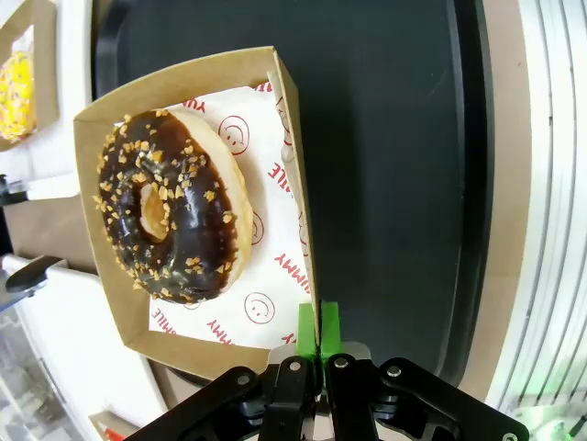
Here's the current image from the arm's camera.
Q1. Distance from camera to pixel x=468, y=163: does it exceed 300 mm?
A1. No.

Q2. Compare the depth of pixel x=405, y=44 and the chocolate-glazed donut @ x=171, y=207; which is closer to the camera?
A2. chocolate-glazed donut @ x=171, y=207

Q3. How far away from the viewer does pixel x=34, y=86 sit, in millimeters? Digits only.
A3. 214

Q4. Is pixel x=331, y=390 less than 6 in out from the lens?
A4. Yes.

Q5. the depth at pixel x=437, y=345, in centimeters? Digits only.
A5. 19.8

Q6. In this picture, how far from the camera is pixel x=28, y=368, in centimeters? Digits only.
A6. 37.9

